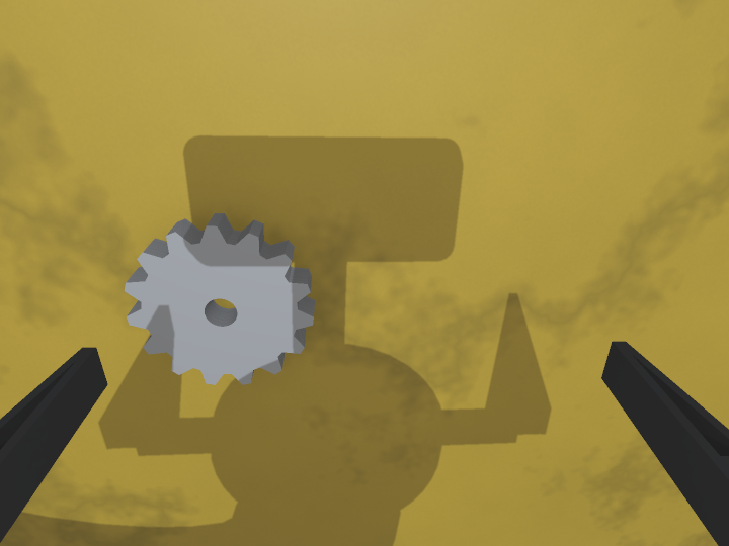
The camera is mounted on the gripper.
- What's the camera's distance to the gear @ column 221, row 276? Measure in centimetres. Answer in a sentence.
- The camera sees the gear @ column 221, row 276 at a depth of 13.1 cm.
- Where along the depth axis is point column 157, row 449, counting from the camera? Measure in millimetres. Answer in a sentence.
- The depth of point column 157, row 449 is 170 mm.
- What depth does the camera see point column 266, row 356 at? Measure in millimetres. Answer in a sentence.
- The distance between the lens and point column 266, row 356 is 143 mm.
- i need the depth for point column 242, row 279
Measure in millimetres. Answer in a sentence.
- Point column 242, row 279 appears at a camera distance of 131 mm.
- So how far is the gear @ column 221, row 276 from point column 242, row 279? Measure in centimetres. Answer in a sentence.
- distance from the gear @ column 221, row 276 to point column 242, row 279 is roughly 0.6 cm
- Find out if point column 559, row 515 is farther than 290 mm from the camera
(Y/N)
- N.
